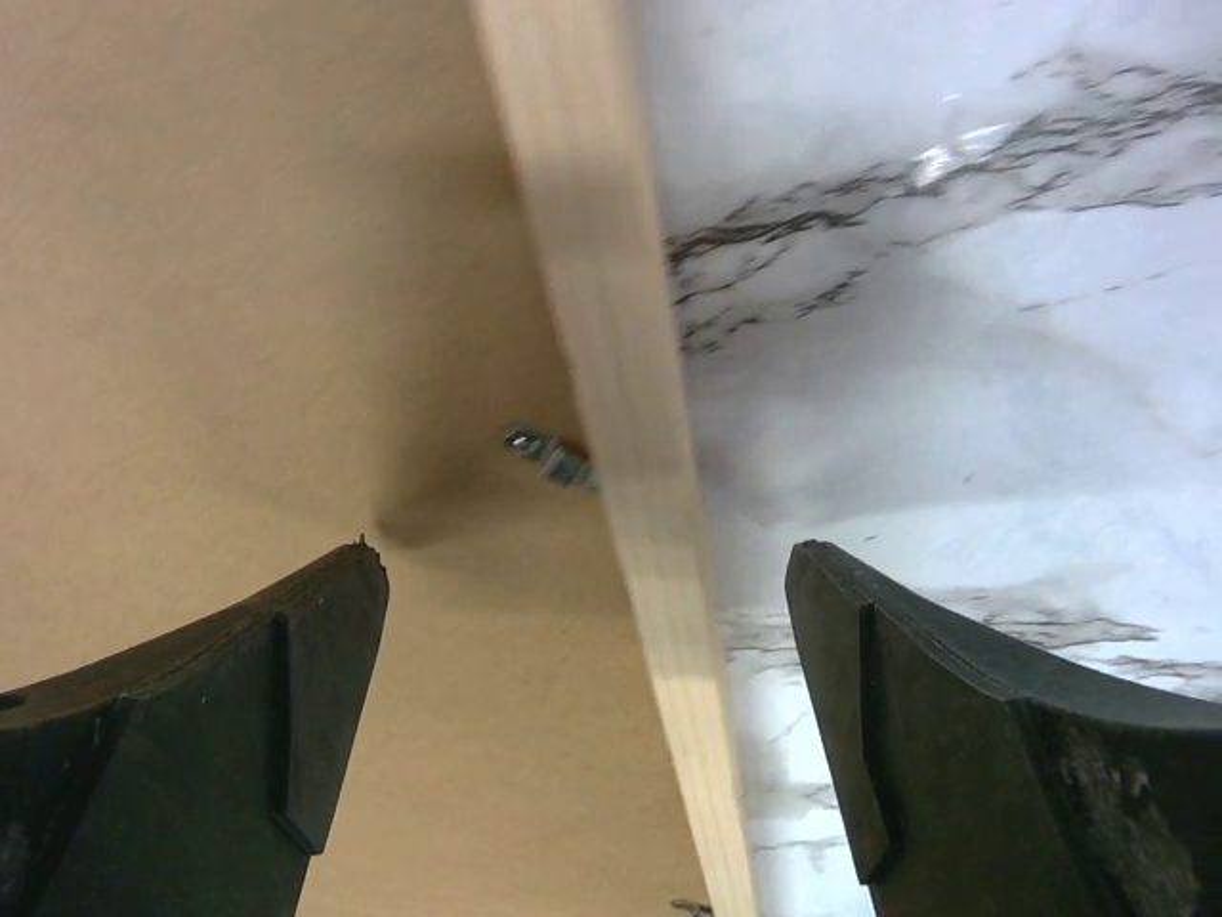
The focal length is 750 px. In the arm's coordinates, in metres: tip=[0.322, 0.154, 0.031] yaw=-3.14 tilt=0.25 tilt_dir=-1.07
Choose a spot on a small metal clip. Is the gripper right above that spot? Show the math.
Small metal clip: pixel (562, 467)
Where the gripper would land: (596, 509)
Offset right in the picture ≈ -0.007 m
Offset up in the picture ≈ 0.010 m
Picture right, in the arm's axes = (cos(yaw), sin(yaw)) = (cos(-3.14), sin(-3.14)) = (-1.000, -0.002)
Picture up, in the arm's axes = (-sin(yaw), cos(yaw)) = (0.002, -1.000)
Move = offset right × picture right + offset up × picture up = -0.007 × (-1.000, -0.002) + 0.010 × (0.002, -1.000) = (0.007, -0.010) m
Goal = tip + move = (0.322, 0.154) + (0.007, -0.010) = (0.329, 0.144) m
Length of the move = √(0.007² + (-0.010)²) = 0.012 m
Lined up (within 0.02 m)? 0.012 < 0.02, so yes
